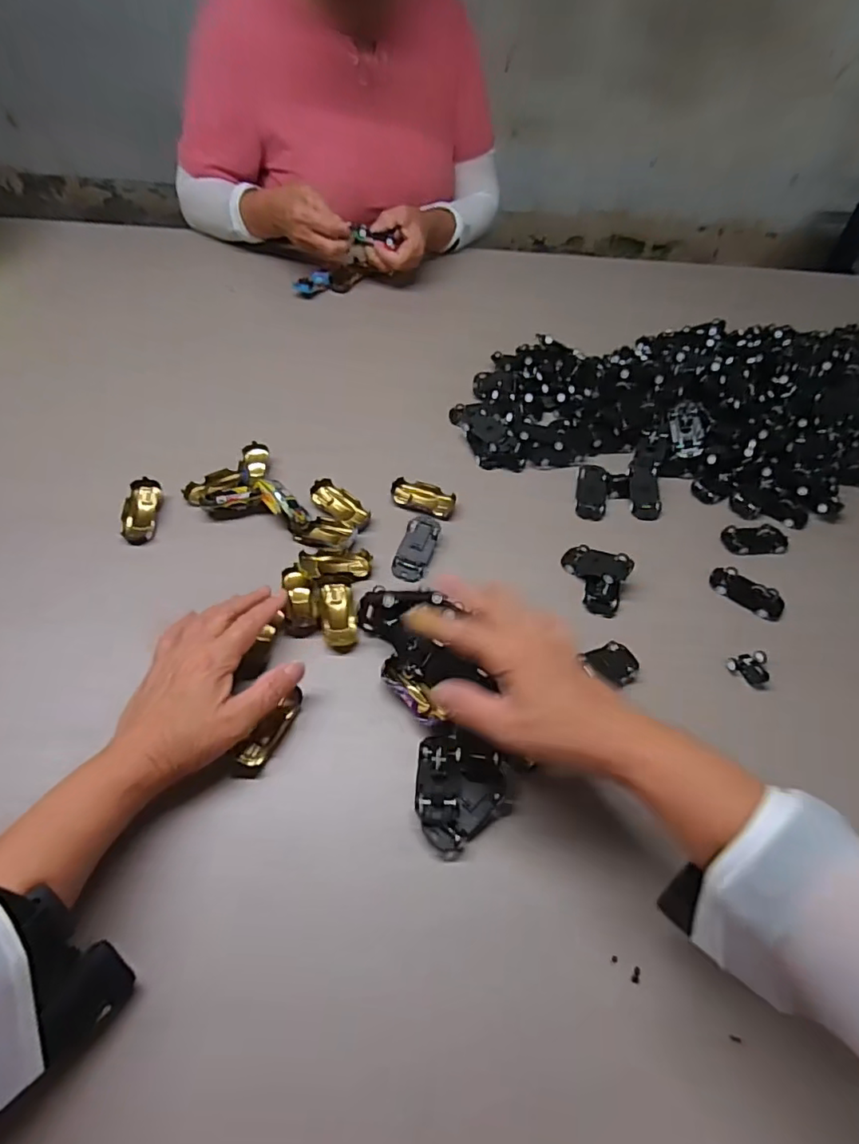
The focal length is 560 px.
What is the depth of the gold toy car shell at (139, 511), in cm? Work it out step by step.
Opposite edges: (150, 478), (132, 545)
Actual span ≈ 6.4 cm
Apparent span = √((150 − 132)² + (545 − 478)²) = 69 px
Distance from the camera = focal length × actual span / apparent span = 560 × 6.4 / 69 = 51.9 cm
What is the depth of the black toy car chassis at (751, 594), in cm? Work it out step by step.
Opposite edges: (710, 574), (784, 611)
Actual span ≈ 7.7 cm
Apparent span = √((784 − 710)² + (611 − 574)²) = 83 px
Distance from the camera = focal length × actual span / apparent span = 560 × 7.7 / 83 = 52.0 cm
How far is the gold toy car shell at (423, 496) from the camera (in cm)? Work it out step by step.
Opposite edges: (390, 488), (455, 508)
Actual span ≈ 6.8 cm
Apparent span = √((455 − 390)² + (508 − 488)²) = 68 px
Distance from the camera = focal length × actual span / apparent span = 560 × 6.8 / 68 = 56.0 cm
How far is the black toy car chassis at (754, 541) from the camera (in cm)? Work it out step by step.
Opposite edges: (721, 541), (788, 538)
Actual span ≈ 6.7 cm
Apparent span = √((788 − 721)² + (541 − 538)²) = 67 px
Distance from the camera = focal length × actual span / apparent span = 560 × 6.7 / 67 = 56.0 cm
